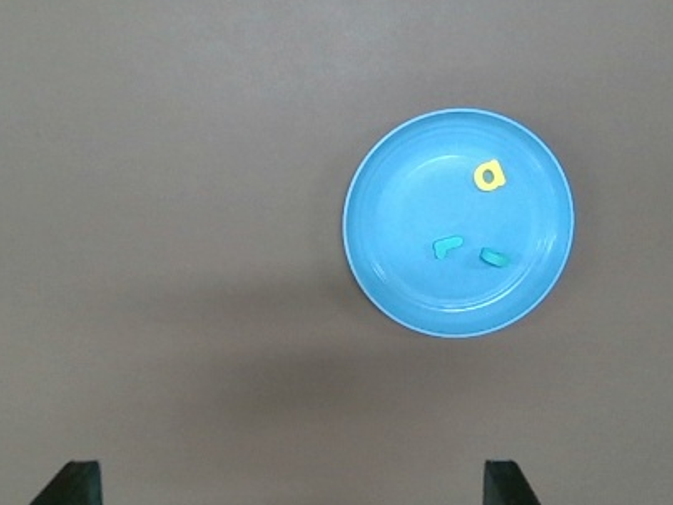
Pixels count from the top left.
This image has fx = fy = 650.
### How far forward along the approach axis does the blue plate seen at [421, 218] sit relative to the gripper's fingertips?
16in

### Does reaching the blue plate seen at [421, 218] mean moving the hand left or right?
Right

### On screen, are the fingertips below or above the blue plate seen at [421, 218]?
Below

